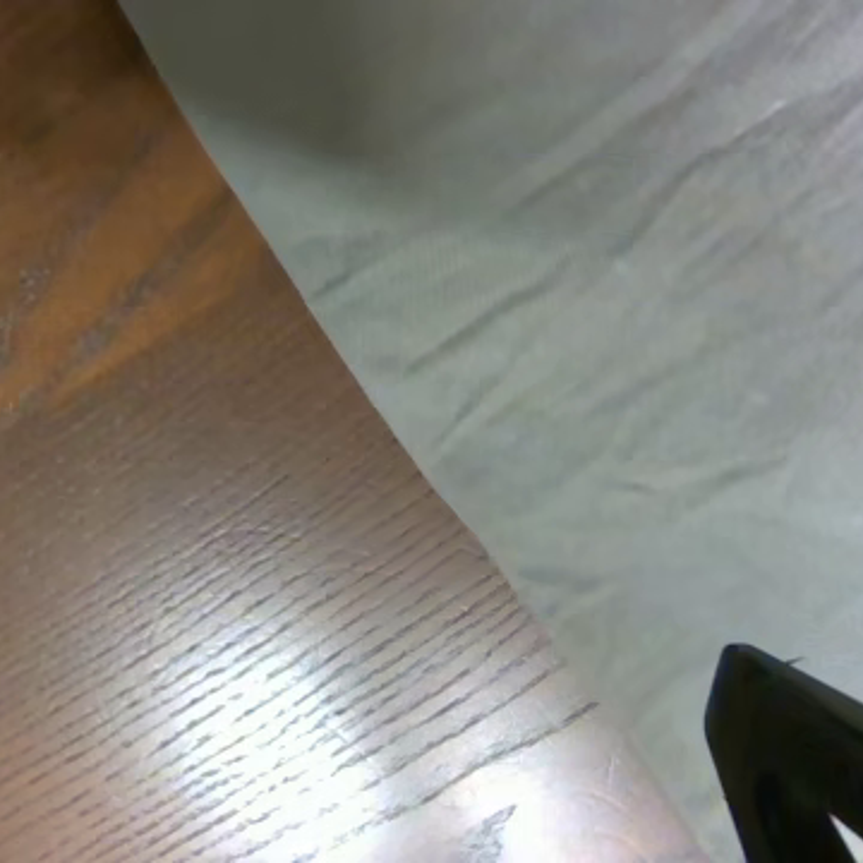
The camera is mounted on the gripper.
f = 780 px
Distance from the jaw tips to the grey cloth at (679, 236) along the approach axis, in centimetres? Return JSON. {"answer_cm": 12.3}
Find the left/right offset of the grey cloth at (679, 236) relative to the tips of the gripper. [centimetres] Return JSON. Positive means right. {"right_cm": 8.8}
